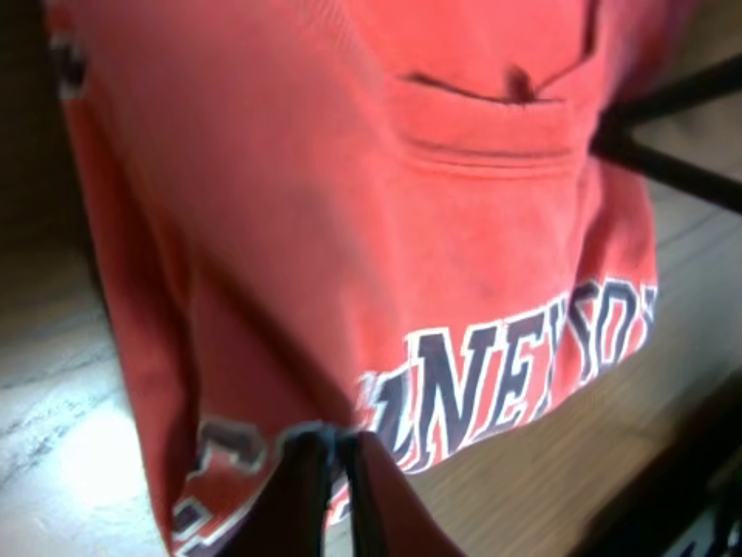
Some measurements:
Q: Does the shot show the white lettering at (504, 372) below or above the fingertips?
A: above
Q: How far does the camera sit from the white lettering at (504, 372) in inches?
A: about 7.0 in
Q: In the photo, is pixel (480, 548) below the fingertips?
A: yes
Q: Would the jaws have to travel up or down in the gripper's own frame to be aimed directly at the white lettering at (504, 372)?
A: down
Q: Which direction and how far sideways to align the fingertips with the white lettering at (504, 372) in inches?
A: 2.3 in to the right
